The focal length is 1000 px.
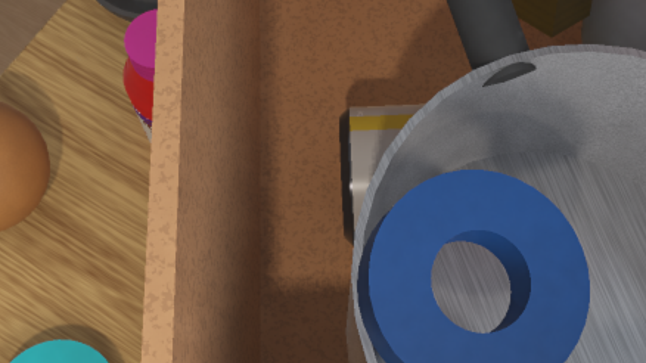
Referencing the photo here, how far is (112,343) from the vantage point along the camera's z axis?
1.591 feet

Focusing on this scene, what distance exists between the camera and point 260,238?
50.0 centimetres

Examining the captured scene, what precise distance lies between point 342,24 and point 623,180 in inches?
7.42

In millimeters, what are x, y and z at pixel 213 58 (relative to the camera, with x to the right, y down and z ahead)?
(-39, -44, 357)

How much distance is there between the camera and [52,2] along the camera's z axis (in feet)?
4.389

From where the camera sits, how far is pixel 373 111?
46.1 centimetres

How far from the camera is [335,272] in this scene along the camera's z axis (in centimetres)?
49.1

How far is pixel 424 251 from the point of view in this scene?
30.4cm

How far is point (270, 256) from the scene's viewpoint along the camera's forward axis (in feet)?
1.628

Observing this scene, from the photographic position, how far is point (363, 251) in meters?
0.319

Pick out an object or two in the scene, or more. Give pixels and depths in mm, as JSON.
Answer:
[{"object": "ball", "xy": [642, 18], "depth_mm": 479}]

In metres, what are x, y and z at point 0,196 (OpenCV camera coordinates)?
(-0.149, 0.007, 0.466)
